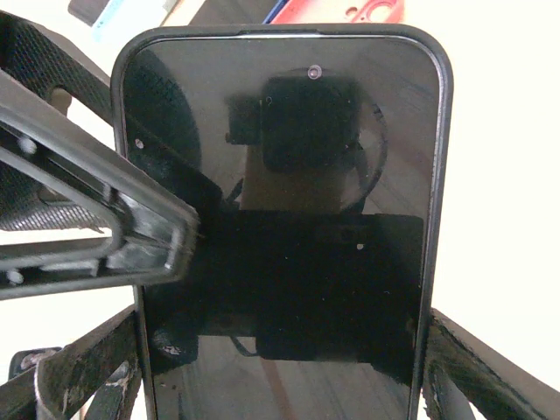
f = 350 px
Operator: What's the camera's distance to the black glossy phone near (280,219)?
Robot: 8.1 cm
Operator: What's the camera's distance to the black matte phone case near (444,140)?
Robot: 7.5 cm
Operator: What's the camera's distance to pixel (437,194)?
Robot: 7.8 cm
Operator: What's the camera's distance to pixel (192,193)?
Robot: 8.1 cm
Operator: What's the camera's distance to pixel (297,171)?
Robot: 7.8 cm
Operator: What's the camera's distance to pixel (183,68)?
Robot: 7.4 cm
